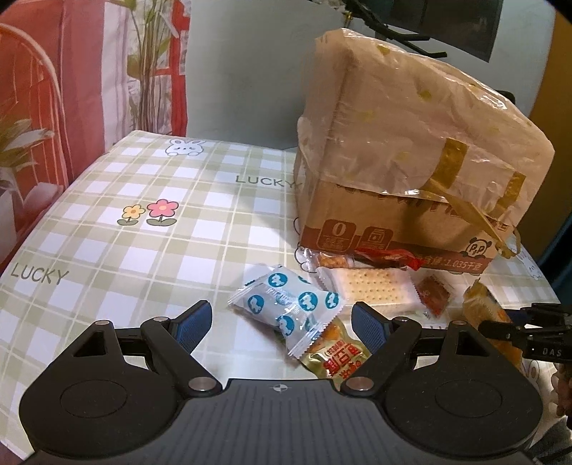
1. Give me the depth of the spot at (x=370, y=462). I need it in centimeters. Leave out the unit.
3.4
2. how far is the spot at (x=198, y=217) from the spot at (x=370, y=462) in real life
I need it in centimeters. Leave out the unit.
30.5
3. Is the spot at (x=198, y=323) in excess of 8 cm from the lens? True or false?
true
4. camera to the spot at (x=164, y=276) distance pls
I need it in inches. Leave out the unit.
9.4
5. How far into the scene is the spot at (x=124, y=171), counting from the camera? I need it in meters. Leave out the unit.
0.359
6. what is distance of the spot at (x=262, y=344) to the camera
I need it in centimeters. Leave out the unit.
20.8
